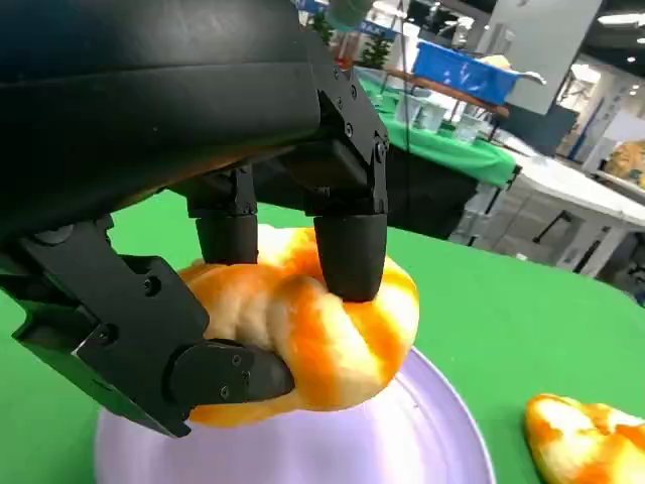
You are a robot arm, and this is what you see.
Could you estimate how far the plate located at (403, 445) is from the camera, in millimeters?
approx. 226 mm

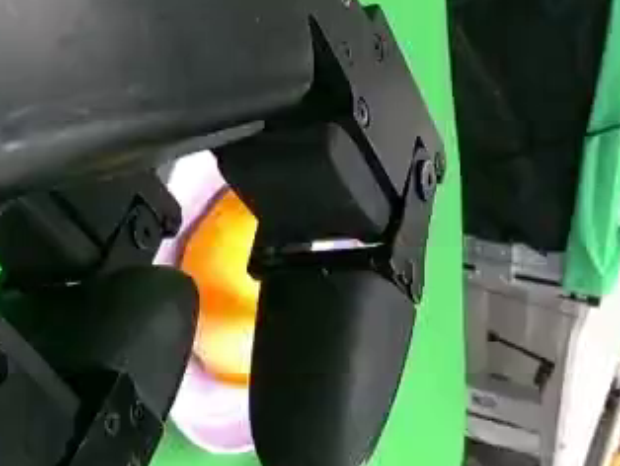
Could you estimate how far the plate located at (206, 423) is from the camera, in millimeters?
approx. 385 mm

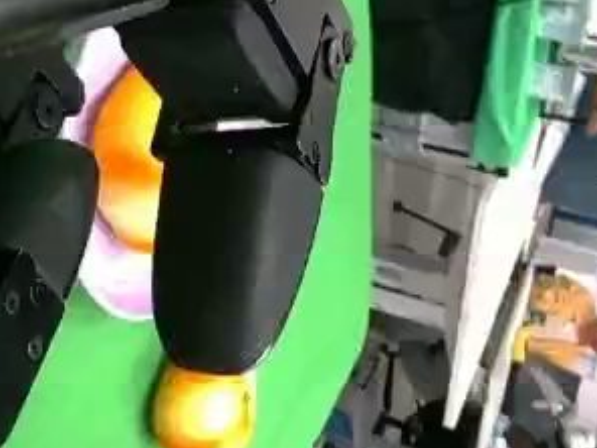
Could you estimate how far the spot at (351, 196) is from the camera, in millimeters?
approx. 765 mm

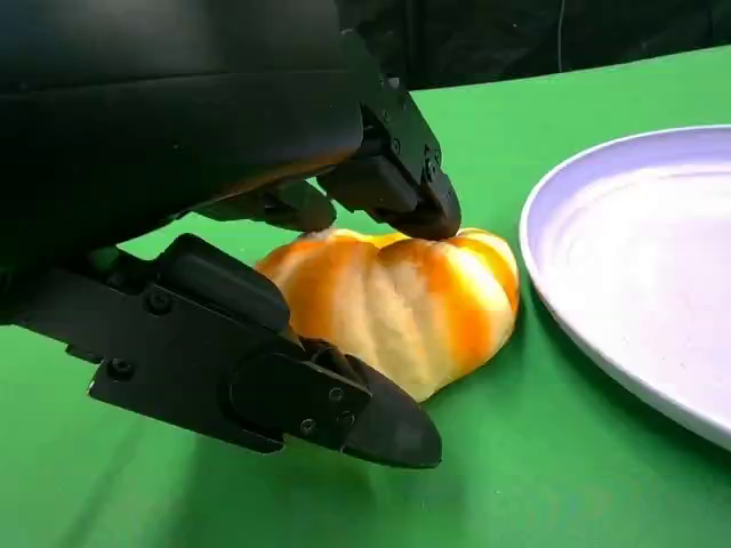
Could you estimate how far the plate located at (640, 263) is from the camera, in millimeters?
approx. 187 mm

